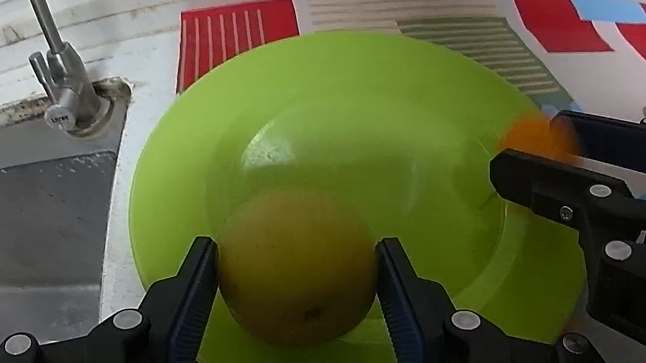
the small yellow fruit at (298,267) how wide
No need to be exact.
4 centimetres
At what distance from the camera does the small yellow fruit at (298,267) appear?
a: 18 centimetres
b: 4 centimetres
c: 2 centimetres
d: 9 centimetres
d
what depth is the lime green plate at
a: 21 centimetres
b: 87 centimetres
c: 10 centimetres
d: 43 centimetres
a
Estimate how far from the lens the orange at (538,136) is.
a: 15 centimetres
b: 10 centimetres
c: 7 centimetres
a
